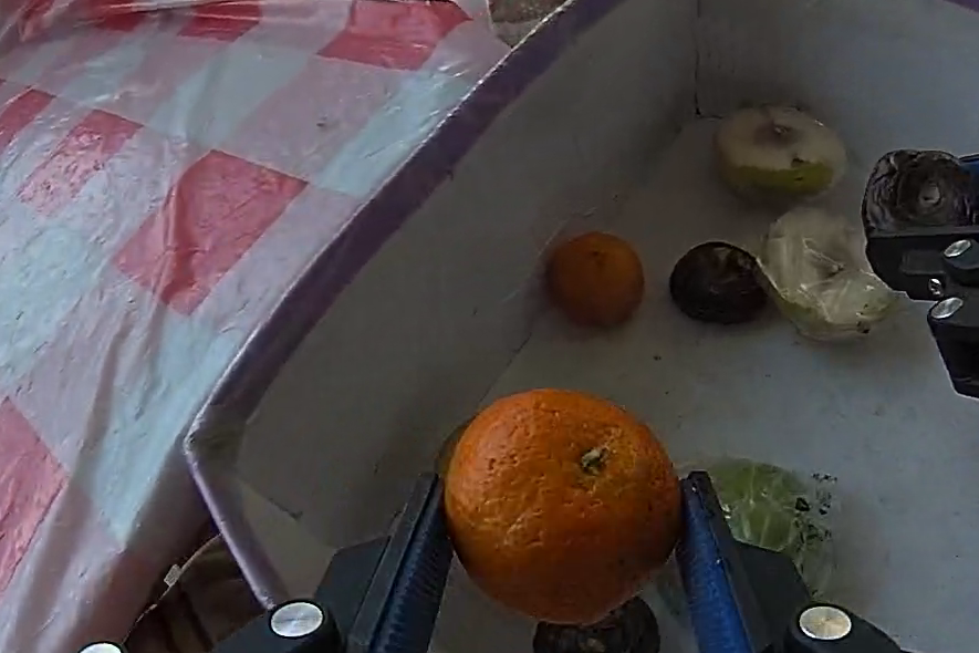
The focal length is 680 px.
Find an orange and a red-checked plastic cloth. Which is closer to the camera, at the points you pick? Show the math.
Orange: pixel (561, 501), depth ≈ 10.2 cm
Red-checked plastic cloth: pixel (1, 201), depth ≈ 22.7 cm
Depths: 10.2 < 22.7
Closer to the camera: orange
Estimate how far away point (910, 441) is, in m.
0.243
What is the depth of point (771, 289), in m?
0.257
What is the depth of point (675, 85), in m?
0.323
